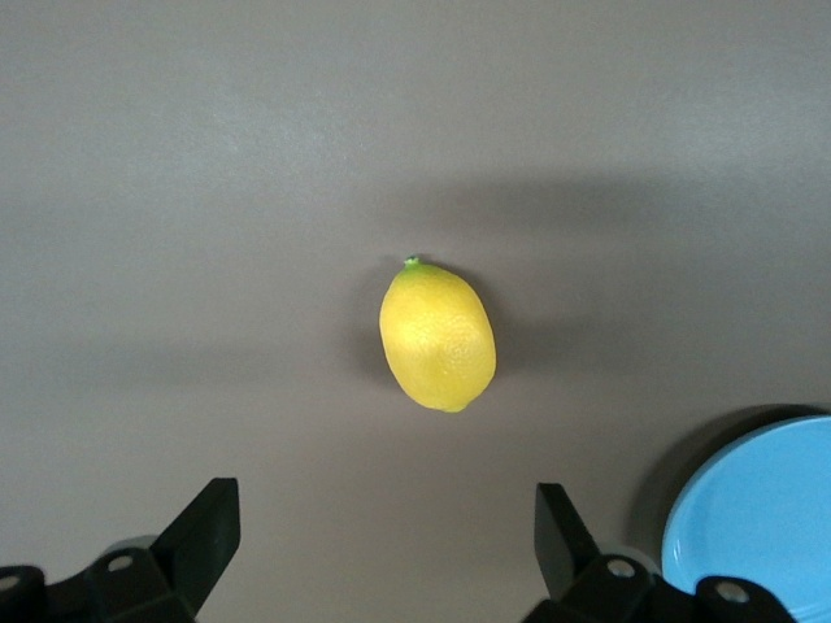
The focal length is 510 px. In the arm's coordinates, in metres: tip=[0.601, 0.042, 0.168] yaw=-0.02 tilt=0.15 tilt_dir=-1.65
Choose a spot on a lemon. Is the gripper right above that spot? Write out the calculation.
Lemon: pixel (436, 336)
Going straight down, the gripper lands at: (402, 377)
Error right in the picture: about 0.020 m
Error up in the picture: about 0.024 m
Picture right, in the arm's axes = (cos(yaw), sin(yaw)) = (cos(-0.02), sin(-0.02)) = (1.000, -0.020)
Picture up, in the arm's axes = (-sin(yaw), cos(yaw)) = (0.020, 1.000)
Move = error right * picture right + error up * picture up = 0.020 * (1.000, -0.020) + 0.024 * (0.020, 1.000) = (0.020, 0.024) m
Goal = tip + move = (0.601, 0.042) + (0.020, 0.024) = (0.621, 0.066) m
Distance to move = sqrt(0.020^2 + 0.024^2) = 0.031 m
Lined up (within 0.02 m)? 0.031 >= 0.02, so no
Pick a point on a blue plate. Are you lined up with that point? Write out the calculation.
Blue plate: pixel (751, 515)
Going straight down, the gripper lands at: (402, 377)
Error right in the picture: about 0.247 m
Error up in the picture: about -0.130 m
Picture right, in the arm's axes = (cos(yaw), sin(yaw)) = (cos(-0.02), sin(-0.02)) = (1.000, -0.020)
Picture up, in the arm's axes = (-sin(yaw), cos(yaw)) = (0.020, 1.000)
Move = error right * picture right + error up * picture up = 0.247 * (1.000, -0.020) + (-0.130) * (0.020, 1.000) = (0.244, -0.135) m
Goal = tip + move = (0.601, 0.042) + (0.244, -0.135) = (0.845, -0.093) m
Distance to move = sqrt(0.244^2 + (-0.135)^2) = 0.279 m
Lined up (within 0.02 m)? 0.279 >= 0.02, so no
